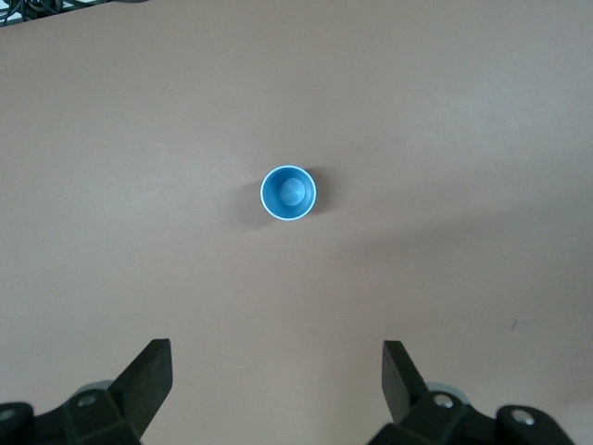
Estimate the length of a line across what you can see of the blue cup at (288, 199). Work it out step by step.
Real size ≈ 8.4 cm
Edges: (288, 165), (288, 220)
Apparent size = 220 - 165 = 55 px
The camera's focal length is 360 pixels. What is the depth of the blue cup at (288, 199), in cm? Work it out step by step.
Depth = focal length · real size / apparent size = 360 · 8.4 / 55 = 55.0 cm
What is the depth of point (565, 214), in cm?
61.2
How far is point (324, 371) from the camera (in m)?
0.65
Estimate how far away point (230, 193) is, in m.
0.61
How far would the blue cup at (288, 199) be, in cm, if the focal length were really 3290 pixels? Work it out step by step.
Depth = focal length · real size / apparent size = 3290 · 8.4 / 55 = 502.5 cm
